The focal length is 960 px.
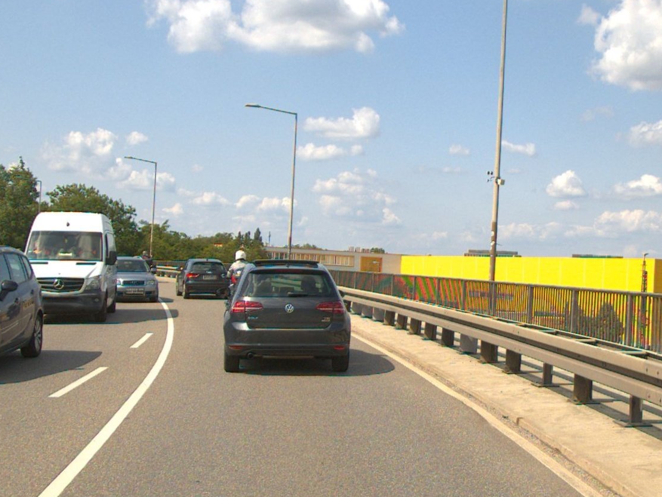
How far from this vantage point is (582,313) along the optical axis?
17558 millimetres

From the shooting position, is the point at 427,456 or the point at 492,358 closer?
the point at 427,456

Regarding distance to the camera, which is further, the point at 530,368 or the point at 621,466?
the point at 530,368

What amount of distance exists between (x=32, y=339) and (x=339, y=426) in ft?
24.9

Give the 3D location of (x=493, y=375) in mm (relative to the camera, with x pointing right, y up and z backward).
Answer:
(2025, -1508, -11949)

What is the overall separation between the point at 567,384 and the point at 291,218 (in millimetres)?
38722

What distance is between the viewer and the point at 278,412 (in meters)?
9.64

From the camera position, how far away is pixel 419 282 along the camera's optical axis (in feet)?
97.5

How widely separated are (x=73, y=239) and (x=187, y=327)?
4867mm

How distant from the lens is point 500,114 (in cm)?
2406

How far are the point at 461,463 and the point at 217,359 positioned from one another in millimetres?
8003

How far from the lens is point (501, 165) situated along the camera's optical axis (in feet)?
78.9

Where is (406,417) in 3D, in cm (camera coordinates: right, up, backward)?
(73, -156, -927)

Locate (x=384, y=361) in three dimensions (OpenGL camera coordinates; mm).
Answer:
(803, -1613, -14386)

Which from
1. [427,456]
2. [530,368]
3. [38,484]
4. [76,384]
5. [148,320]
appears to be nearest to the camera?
[38,484]

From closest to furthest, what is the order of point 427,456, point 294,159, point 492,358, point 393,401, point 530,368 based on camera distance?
point 427,456
point 393,401
point 530,368
point 492,358
point 294,159

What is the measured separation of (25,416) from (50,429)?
0.78 metres

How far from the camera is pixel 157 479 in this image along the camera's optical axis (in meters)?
6.77

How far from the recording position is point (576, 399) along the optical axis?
9.72 m

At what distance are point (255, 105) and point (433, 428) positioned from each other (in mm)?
40985

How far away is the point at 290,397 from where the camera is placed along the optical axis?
10.6 meters

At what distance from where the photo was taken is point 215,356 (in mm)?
15189

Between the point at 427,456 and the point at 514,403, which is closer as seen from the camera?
the point at 427,456
